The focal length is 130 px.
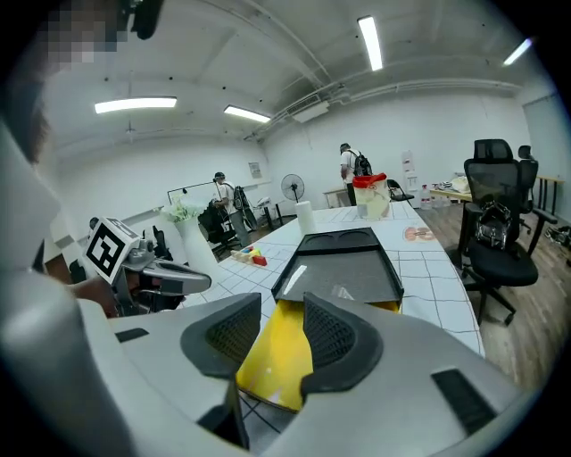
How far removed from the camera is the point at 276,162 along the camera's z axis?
14.422 feet

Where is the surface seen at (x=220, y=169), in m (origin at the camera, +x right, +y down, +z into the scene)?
(-1.727, -1.555, 3.300)

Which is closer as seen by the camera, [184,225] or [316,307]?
[316,307]

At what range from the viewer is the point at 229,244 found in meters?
3.13

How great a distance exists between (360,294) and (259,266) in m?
0.36

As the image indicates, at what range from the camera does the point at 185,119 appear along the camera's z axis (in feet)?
6.96

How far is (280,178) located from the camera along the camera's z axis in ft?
14.65

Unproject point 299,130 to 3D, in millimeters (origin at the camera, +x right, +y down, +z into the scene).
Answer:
(451, -2921, 3600)

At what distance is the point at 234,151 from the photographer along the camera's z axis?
11.847 ft

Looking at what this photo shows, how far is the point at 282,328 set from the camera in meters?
0.21

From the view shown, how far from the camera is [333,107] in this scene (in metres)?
2.81

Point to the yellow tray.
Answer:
[273, 362]

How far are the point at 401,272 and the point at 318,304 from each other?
1.006ft

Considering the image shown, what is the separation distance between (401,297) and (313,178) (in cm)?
404.1

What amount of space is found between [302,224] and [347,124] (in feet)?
12.43

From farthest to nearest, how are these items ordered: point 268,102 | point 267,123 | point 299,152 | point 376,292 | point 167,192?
point 299,152 → point 267,123 → point 268,102 → point 167,192 → point 376,292

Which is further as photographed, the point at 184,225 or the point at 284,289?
the point at 184,225

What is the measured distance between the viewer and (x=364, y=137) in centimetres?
268.0
